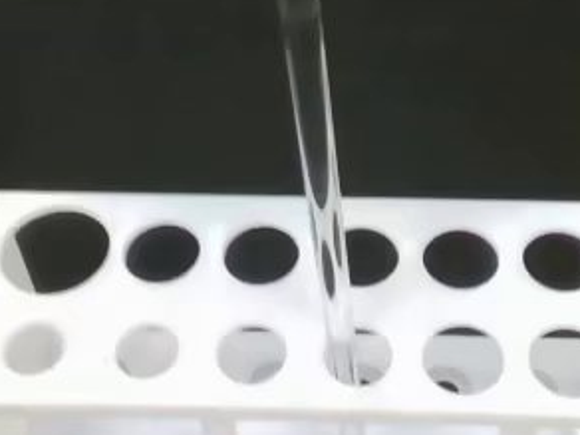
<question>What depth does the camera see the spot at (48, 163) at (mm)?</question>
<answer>approx. 482 mm</answer>
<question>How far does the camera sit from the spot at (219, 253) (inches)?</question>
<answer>approx. 13.7 in</answer>
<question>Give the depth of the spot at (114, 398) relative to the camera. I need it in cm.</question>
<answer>approx. 32.1 cm</answer>
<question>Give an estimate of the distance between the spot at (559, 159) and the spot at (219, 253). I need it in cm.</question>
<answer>approx. 17.9 cm</answer>
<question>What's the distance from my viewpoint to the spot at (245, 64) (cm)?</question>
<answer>approx. 50.9 cm</answer>
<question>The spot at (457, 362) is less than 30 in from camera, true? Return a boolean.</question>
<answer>true</answer>
